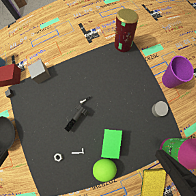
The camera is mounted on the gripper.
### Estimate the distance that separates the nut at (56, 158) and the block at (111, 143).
Close to 152 mm.

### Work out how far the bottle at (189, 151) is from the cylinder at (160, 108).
I'd say 149 mm.

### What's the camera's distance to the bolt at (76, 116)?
345 mm, roughly.

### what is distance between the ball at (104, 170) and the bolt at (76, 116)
It comes to 145 mm.

